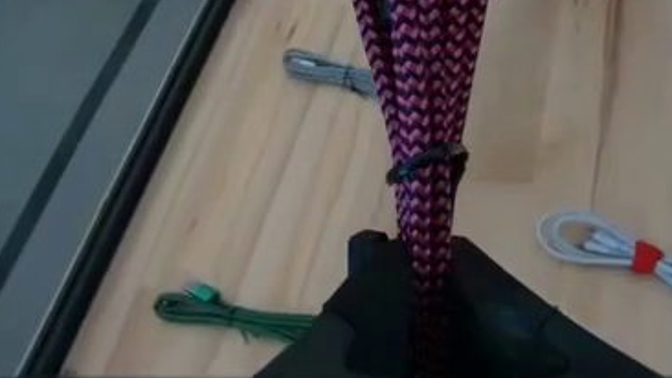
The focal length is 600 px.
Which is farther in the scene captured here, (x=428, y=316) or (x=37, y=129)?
(x=37, y=129)

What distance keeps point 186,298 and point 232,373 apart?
0.075m

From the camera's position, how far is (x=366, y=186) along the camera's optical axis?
0.500 m

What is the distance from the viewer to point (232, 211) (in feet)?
1.731

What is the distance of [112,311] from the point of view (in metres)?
0.517

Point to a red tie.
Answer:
[641, 257]

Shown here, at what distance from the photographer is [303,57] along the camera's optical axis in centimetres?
56.6

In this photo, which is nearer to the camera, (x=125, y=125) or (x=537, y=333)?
(x=537, y=333)

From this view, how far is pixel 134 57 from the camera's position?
6.437ft

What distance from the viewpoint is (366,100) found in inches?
21.21

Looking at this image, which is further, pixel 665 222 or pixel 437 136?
pixel 665 222

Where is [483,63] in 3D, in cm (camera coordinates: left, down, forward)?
(-13.2, -11.2, 52.0)

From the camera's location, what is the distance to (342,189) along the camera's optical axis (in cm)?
50.5

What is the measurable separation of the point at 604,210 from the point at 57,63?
80.34 inches

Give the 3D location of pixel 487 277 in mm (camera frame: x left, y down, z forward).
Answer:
(-22, 13, 87)

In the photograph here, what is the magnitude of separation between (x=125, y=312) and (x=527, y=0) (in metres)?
0.451

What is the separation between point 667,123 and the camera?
44.6cm

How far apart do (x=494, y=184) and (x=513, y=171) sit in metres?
0.019
